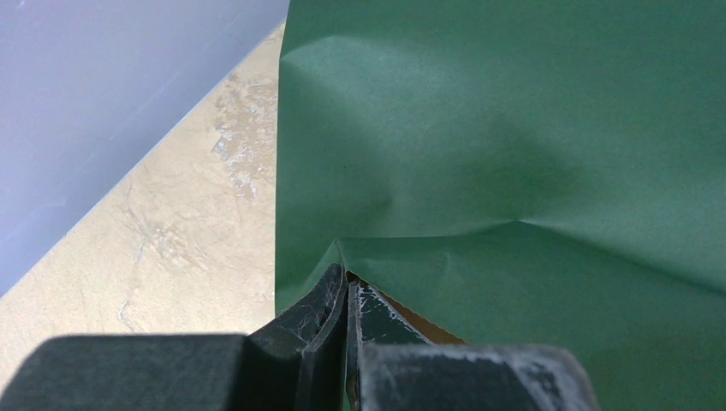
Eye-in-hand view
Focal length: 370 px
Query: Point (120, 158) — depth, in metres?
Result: I'd estimate 0.37m.
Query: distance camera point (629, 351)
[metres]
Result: 0.14m or so.
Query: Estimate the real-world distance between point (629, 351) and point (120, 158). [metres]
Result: Roughly 0.44m.
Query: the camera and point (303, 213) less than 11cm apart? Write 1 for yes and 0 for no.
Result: 0
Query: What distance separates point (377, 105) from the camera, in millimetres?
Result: That's 216mm.
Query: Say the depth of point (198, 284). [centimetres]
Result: It's 29cm away.
